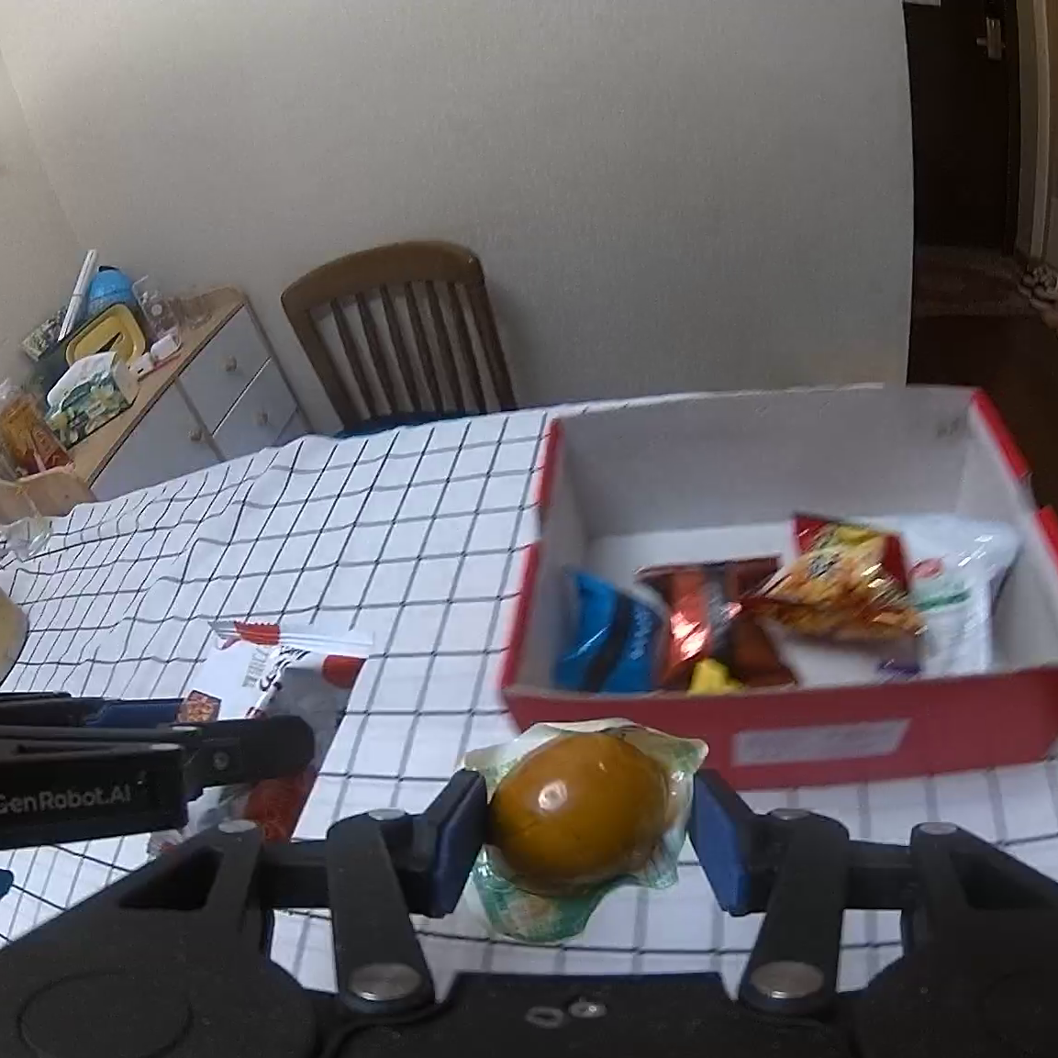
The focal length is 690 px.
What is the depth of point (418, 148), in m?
0.937
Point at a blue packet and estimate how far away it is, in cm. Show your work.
Pixel: (611, 651)
Opposite edges: (575, 631), (657, 646)
Size in the image = sqrt((657 - 575)**2 + (646 - 631)**2) = 83 px
Real size ~ 4.6 cm
Distance from the camera = focal length * real size / size in the image = 690 * 4.6 / 83 = 38.2 cm
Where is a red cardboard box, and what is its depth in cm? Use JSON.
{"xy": [697, 478], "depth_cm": 44.5}
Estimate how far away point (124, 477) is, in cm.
83.4
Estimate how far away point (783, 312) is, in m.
1.170
